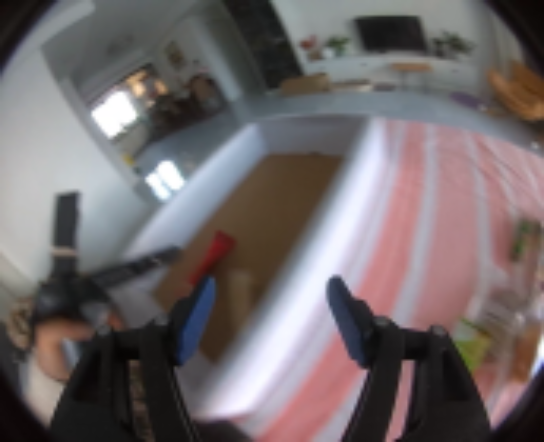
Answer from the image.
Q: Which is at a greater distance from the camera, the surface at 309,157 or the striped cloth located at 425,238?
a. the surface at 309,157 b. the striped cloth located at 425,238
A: a. the surface at 309,157
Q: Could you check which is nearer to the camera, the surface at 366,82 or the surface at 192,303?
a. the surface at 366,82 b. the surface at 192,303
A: b. the surface at 192,303
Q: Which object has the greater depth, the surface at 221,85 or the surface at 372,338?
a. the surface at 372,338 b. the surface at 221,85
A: b. the surface at 221,85
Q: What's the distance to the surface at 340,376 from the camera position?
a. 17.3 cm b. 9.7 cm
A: a. 17.3 cm
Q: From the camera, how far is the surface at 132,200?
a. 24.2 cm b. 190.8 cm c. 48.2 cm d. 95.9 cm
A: b. 190.8 cm
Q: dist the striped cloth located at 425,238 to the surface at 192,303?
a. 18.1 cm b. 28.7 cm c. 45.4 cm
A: b. 28.7 cm
